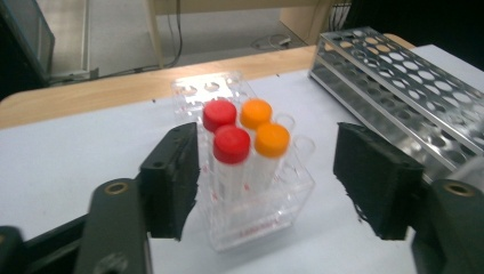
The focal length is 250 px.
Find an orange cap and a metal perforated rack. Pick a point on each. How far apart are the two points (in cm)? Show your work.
Orange cap: at (273, 136), depth ≈ 14.7 cm
Metal perforated rack: at (408, 99), depth ≈ 27.1 cm
Gap in the image plane ≈ 16.9 cm
Depth gap = 27.1 - 14.7 = 12.4 cm
Distance = √(gap in the image plane² + depth gap²) = √(16.9² + 12.4²) = 21.0 cm
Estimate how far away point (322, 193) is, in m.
0.27
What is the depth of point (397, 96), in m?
0.28
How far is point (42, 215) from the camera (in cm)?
22.4
